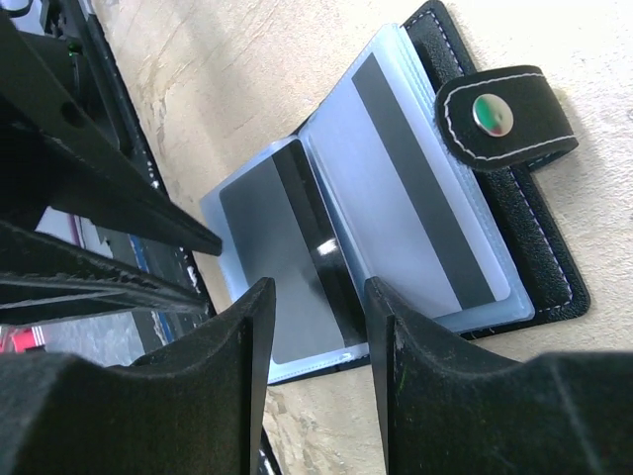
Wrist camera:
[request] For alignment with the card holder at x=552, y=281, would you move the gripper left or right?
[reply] Right.
